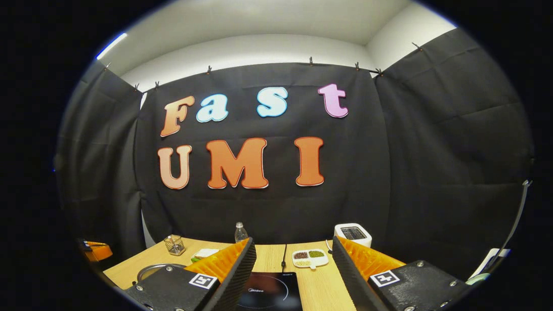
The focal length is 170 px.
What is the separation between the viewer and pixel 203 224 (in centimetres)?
86.3

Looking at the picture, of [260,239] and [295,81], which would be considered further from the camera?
[295,81]

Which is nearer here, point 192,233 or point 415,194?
point 415,194

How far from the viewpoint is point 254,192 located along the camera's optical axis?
888 millimetres

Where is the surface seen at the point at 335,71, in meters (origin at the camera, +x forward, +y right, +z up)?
(1.017, 0.422, 0.745)

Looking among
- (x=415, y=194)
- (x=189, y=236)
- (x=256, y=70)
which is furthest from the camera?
(x=256, y=70)

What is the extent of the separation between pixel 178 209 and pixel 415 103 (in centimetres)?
170.0

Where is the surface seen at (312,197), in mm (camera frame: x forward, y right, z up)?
(862, 203, -270)

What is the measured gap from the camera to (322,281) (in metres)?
0.388

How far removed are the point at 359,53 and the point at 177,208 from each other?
234.0 centimetres

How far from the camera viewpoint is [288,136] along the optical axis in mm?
926

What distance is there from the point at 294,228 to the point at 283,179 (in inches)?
13.20

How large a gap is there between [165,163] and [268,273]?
0.952 meters

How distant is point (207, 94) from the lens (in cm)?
100.4

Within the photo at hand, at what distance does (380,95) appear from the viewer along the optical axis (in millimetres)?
942

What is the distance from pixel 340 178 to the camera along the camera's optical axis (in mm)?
868

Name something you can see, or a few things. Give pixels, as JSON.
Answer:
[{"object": "cooktop", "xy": [269, 301]}]

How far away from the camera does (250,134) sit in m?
0.939
